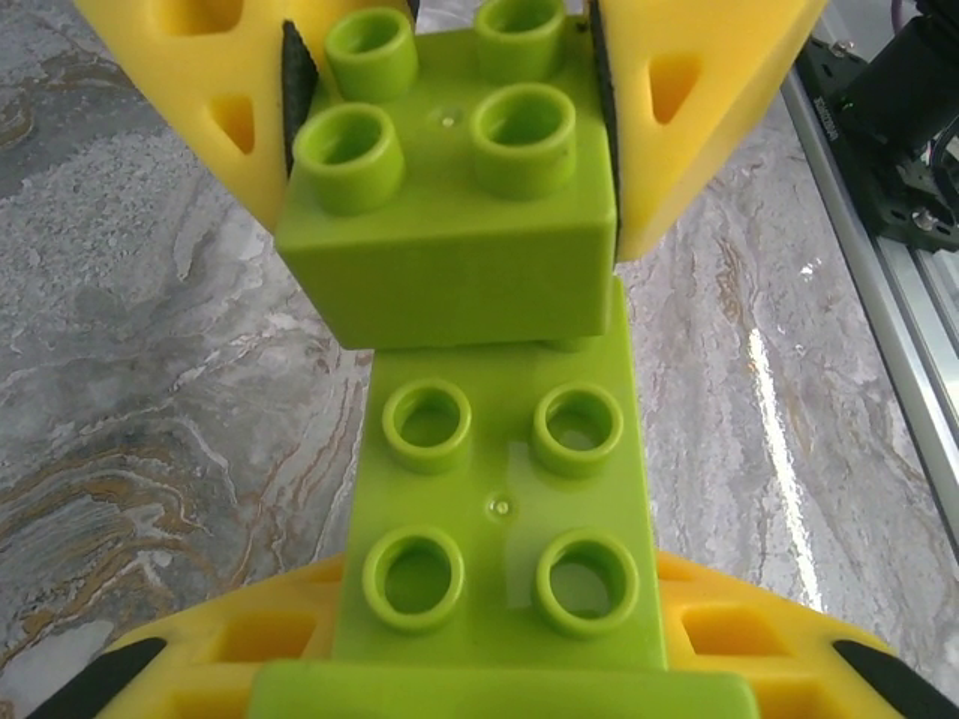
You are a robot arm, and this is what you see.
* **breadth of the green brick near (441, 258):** 3 centimetres
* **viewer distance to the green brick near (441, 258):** 5 centimetres
